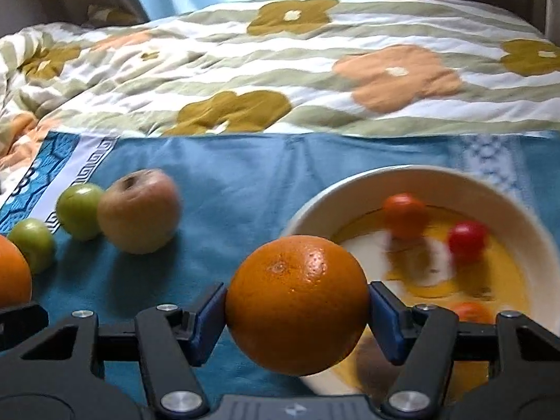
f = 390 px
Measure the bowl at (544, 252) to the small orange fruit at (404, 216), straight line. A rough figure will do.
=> I'd say 11 cm.
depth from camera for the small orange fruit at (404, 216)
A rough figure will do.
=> That's 27 cm.
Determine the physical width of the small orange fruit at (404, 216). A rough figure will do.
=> Best guess: 3 cm.
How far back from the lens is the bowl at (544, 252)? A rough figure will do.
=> Maybe 23 cm.
